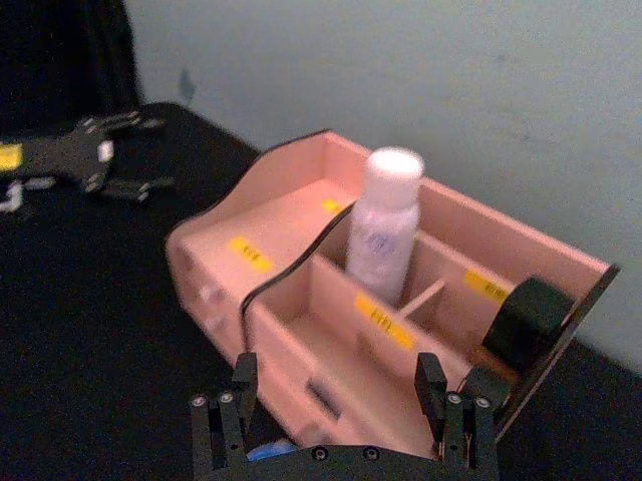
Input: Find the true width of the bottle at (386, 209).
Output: 42 mm
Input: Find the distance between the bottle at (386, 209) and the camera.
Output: 244 mm
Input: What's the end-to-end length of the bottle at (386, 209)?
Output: 99 mm
